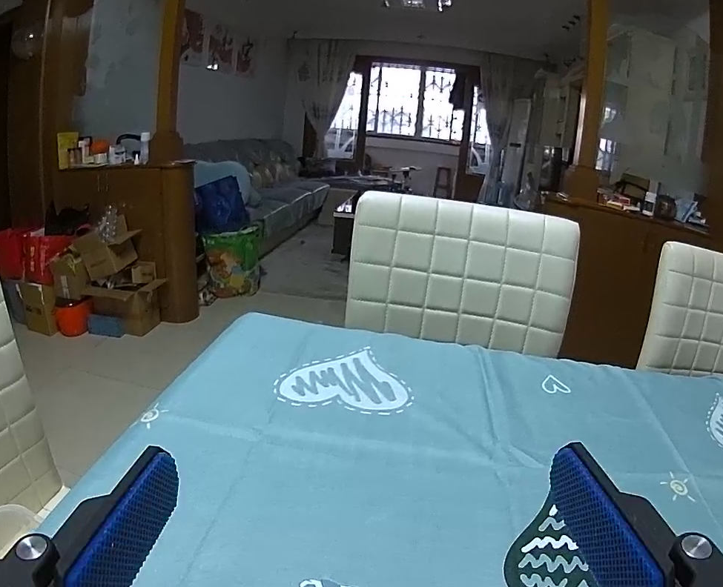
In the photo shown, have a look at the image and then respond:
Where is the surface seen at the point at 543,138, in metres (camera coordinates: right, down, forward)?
(1.976, -1.724, 4.529)

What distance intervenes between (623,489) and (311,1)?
4764 millimetres

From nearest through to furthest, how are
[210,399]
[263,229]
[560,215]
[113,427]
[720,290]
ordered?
[210,399] < [720,290] < [113,427] < [560,215] < [263,229]

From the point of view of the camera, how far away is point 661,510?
0.354 meters

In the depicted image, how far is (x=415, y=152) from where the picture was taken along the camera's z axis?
17.197ft

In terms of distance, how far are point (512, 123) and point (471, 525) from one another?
5.560m

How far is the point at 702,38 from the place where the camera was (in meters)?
1.676

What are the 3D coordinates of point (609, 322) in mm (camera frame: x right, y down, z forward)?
(1157, 117, 1918)

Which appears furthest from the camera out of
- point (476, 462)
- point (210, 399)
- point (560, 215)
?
point (560, 215)

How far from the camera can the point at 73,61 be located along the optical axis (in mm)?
2028

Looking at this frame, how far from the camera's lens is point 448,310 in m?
0.779

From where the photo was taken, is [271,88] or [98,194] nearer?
[98,194]

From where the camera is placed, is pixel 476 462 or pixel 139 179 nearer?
pixel 476 462

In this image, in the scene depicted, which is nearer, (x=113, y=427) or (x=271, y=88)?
(x=113, y=427)

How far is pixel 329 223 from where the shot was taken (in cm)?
452.8

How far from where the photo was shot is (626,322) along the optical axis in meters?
1.902

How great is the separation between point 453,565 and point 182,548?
8.52 inches

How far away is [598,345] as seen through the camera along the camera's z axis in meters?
1.960

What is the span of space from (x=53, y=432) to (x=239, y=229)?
66.97 inches

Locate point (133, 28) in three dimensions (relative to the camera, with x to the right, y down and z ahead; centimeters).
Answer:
(-140.0, -167.5, 224.0)

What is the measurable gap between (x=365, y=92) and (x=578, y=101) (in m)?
2.517

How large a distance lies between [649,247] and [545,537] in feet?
6.248

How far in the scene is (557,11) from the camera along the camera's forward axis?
3277 mm
